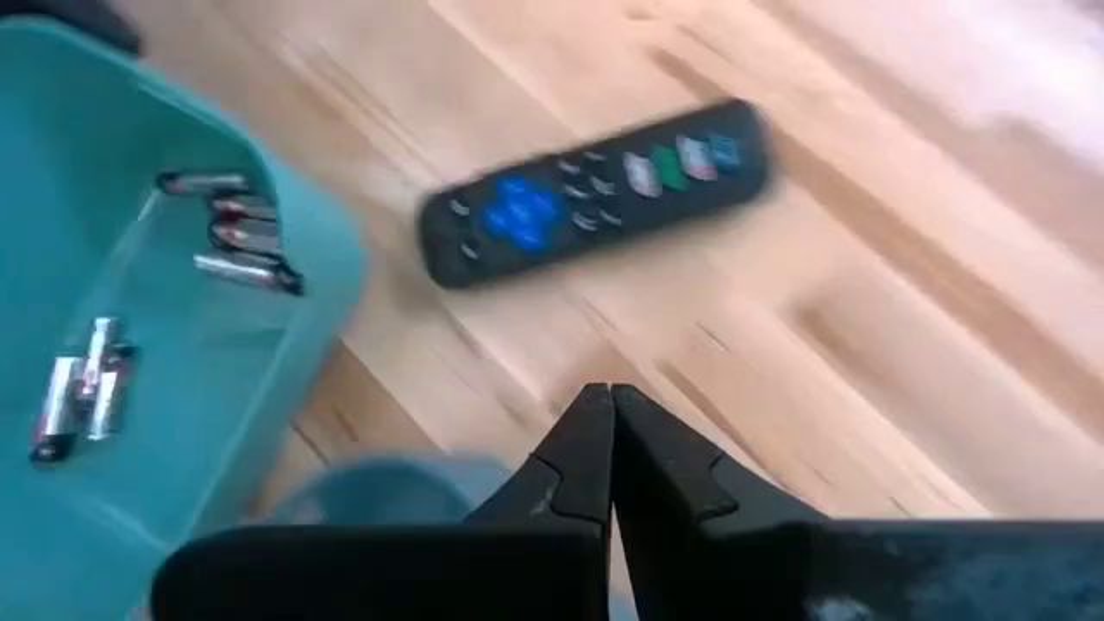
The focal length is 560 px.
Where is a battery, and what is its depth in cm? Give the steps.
Pixel: (56, 433)
Edge pixels: (48, 462), (75, 357)
Size in the image = √((75 − 48)² + (462 − 357)²) = 108 px
Actual size ≈ 4.6 cm
Depth = focal length × actual size / size in the image = 560 × 4.6 / 108 = 23.9 cm
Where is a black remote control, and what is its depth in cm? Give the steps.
Pixel: (573, 200)
Edge pixels: (420, 246), (764, 144)
Size in the image = √((764 − 420)² + (246 − 144)²) = 359 px
Actual size ≈ 13.2 cm
Depth = focal length × actual size / size in the image = 560 × 13.2 / 359 = 20.6 cm
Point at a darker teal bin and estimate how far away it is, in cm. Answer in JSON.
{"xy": [97, 559], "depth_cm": 23.2}
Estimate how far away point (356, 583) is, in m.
0.034
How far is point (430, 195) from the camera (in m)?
0.221
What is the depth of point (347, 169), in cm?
24.6
